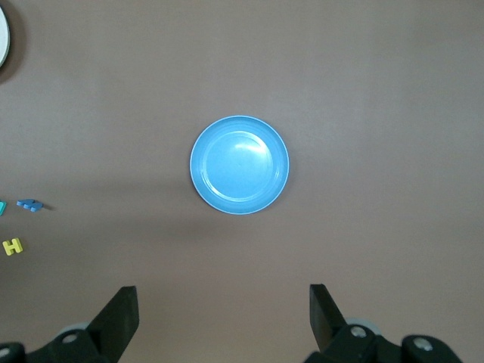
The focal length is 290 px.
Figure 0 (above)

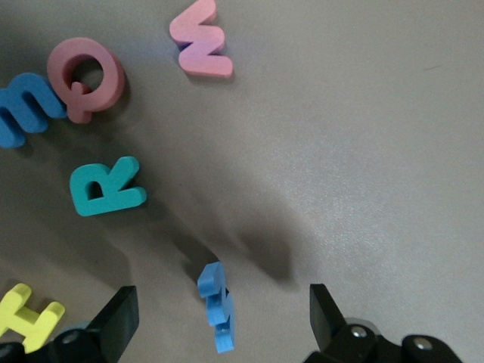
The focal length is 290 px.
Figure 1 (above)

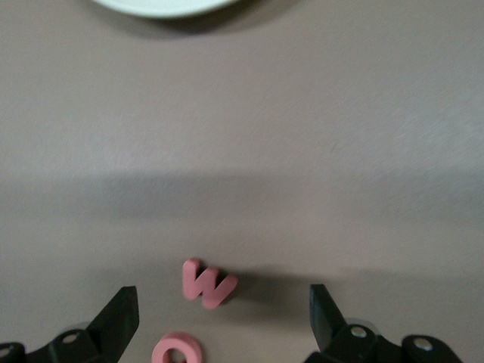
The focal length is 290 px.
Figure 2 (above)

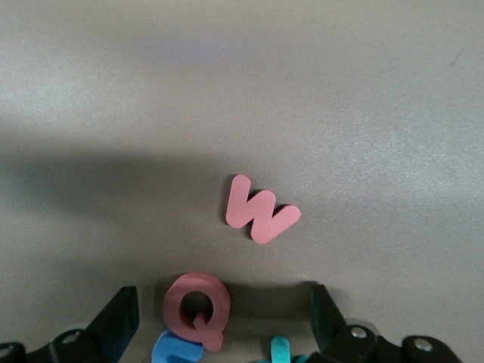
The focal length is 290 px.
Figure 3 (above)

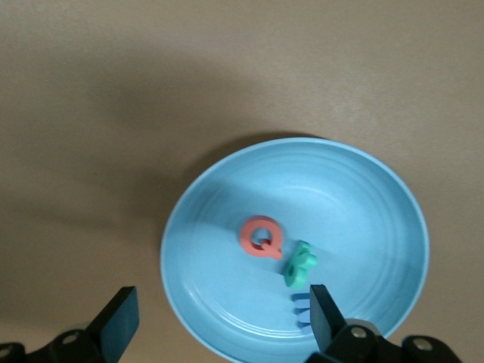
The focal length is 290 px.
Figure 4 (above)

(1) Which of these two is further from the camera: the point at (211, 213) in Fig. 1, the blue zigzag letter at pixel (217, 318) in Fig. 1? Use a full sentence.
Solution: Looking at the point at (211, 213) in Fig. 1 and the blue zigzag letter at pixel (217, 318) in Fig. 1, the one further back is the point at (211, 213) in Fig. 1.
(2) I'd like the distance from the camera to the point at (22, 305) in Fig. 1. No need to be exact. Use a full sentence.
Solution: The point at (22, 305) in Fig. 1 has a depth from the camera of 16cm.
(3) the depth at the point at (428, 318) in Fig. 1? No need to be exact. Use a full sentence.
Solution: In camera coordinates, the point at (428, 318) in Fig. 1 has a depth of 17cm.
